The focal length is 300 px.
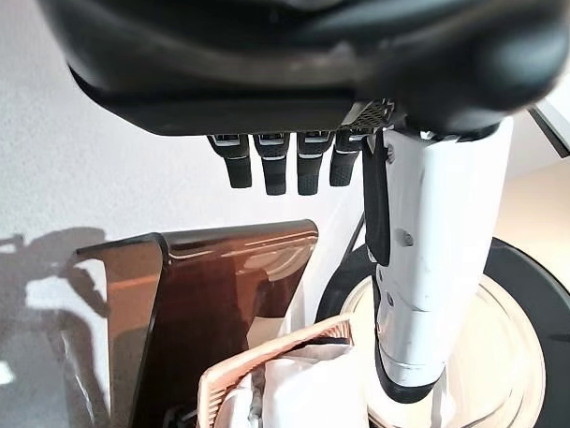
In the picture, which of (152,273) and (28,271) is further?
(28,271)

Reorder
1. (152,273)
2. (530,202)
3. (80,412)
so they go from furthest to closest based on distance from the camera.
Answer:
1. (530,202)
2. (80,412)
3. (152,273)

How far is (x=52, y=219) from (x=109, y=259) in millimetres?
124

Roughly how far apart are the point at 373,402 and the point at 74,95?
31.38 inches

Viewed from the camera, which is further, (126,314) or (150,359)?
(126,314)

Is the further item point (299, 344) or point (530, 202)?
point (530, 202)

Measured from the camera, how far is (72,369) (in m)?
0.478

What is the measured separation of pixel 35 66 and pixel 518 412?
3.198ft

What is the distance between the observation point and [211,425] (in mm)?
290

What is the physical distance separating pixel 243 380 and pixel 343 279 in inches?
11.87

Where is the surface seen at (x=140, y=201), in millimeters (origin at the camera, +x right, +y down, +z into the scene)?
(-312, -26, 654)

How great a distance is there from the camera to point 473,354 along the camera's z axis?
423 mm

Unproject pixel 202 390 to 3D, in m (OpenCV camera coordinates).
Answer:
(-0.074, 0.158, 0.271)

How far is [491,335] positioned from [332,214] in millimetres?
780

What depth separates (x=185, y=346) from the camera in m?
0.407

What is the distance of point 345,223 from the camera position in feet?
3.964

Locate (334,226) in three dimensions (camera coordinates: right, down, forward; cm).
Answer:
(18.9, 4.7, 114.9)

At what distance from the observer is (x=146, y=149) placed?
70.4 cm

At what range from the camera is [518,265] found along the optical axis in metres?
0.416

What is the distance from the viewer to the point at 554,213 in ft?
2.443

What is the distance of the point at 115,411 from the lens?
50.1 cm

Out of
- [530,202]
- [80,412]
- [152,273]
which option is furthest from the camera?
[530,202]
